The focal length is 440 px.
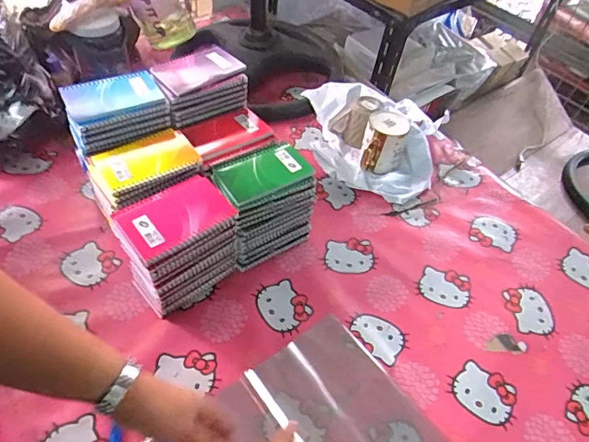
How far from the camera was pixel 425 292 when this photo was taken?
0.694 meters

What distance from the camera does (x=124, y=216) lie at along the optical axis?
552 millimetres

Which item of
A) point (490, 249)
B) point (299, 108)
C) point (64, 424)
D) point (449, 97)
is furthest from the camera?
point (449, 97)

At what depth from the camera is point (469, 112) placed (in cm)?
137.0

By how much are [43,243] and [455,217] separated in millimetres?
698

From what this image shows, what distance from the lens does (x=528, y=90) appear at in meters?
1.516

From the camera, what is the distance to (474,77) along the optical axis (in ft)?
4.034

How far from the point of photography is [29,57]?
75.8 cm

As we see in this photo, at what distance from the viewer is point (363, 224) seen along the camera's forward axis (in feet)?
2.522

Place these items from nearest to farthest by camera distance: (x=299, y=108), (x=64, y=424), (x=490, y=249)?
(x=64, y=424) < (x=490, y=249) < (x=299, y=108)

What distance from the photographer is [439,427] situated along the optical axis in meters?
0.559

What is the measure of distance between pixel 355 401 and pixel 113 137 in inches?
19.91

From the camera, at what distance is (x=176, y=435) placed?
422 mm

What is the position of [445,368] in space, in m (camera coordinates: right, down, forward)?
(0.211, 0.205, 0.613)

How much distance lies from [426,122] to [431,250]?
0.950 ft

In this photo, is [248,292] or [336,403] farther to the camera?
[248,292]

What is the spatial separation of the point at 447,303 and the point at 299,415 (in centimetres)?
28.9

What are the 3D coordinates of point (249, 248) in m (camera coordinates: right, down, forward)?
(-0.068, 0.042, 0.673)

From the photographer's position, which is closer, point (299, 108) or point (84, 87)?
point (84, 87)

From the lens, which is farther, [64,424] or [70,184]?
[70,184]

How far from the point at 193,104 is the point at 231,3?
2.085 ft

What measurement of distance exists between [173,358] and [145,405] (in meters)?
0.175

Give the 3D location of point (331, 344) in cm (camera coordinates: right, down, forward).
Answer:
(5.2, 17.5, 62.1)
